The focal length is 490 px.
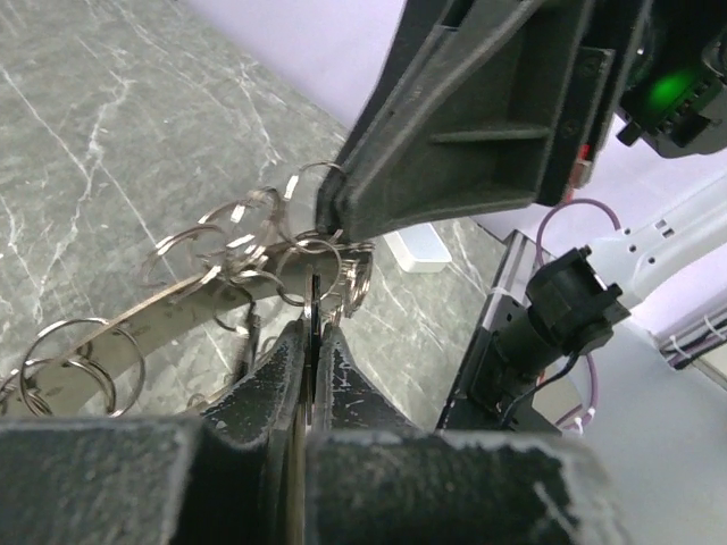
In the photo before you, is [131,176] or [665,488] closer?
[131,176]

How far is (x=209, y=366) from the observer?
1.263 feet

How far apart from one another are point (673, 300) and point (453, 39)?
2.539 feet

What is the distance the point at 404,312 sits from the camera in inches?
21.30

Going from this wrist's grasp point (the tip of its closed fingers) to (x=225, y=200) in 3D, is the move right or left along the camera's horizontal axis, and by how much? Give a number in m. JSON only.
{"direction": "left", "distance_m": 0.135}

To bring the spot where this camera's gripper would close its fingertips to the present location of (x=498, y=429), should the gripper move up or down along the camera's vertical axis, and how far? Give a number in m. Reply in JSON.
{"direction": "down", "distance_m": 0.136}

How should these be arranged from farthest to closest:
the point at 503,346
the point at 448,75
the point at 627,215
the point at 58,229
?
the point at 627,215, the point at 503,346, the point at 58,229, the point at 448,75

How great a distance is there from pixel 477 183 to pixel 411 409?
336mm

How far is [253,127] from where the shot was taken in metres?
0.64

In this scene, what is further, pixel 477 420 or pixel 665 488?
pixel 665 488

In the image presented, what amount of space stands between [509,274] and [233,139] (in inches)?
16.23

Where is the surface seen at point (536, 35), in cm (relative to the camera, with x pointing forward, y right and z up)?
(14.7, 5.1, 7.0)

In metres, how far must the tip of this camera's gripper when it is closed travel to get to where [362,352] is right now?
0.33

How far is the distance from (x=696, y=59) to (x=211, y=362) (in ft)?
1.18

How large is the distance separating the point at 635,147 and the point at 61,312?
0.70 m

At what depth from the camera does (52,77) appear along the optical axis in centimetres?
51.4

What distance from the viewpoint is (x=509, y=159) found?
163 mm

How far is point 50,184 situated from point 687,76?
0.47 meters

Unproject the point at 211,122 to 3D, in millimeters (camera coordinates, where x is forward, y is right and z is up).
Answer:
(602, -189, 187)

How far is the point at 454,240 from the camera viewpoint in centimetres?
69.4

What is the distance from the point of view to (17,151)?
427mm

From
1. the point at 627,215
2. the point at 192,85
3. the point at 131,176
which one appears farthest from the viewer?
the point at 627,215

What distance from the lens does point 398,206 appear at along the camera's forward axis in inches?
5.24

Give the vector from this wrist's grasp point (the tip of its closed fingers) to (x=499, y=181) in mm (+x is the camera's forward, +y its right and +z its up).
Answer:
(17, 59, 49)

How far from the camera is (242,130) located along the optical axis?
2.036ft

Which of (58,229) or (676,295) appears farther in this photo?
(676,295)

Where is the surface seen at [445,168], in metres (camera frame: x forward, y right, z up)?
(0.143, 0.024, 0.030)
